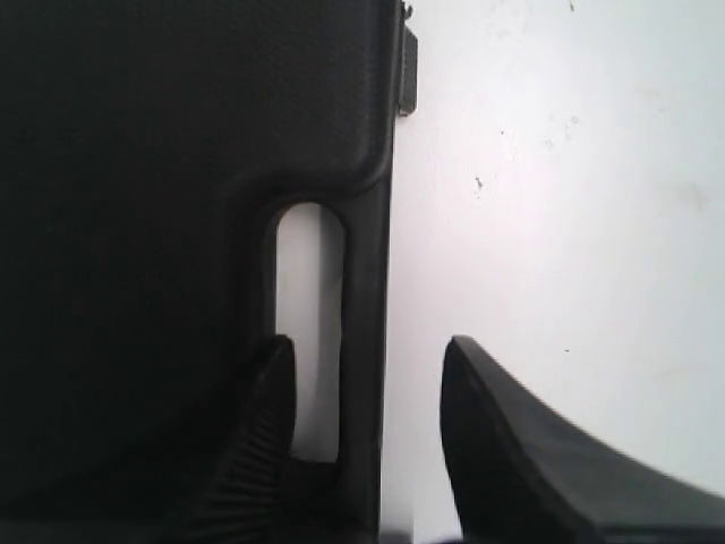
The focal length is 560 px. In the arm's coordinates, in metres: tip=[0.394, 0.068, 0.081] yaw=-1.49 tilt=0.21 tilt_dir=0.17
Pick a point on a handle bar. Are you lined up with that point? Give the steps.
Handle bar: at (365, 261)
Where the gripper would land: (366, 328)
Gap right in the picture ≈ -0.001 m
Gap up in the picture ≈ 0.021 m
Picture right, in the arm's axes = (cos(yaw), sin(yaw)) = (cos(-1.49), sin(-1.49)) = (0.081, -0.997)
Picture up, in the arm's axes = (-sin(yaw), cos(yaw)) = (0.997, 0.081)
Move = gap right × picture right + gap up × picture up = -0.001 × (0.081, -0.997) + 0.021 × (0.997, 0.081) = (0.021, 0.003) m
New position = tip + move = (0.394, 0.068) + (0.021, 0.003) = (0.415, 0.071) m
Distance to move = √(0.021² + 0.003²) = 0.021 m
Lined up (within 0.02 m)? 0.021 ≥ 0.02, so no
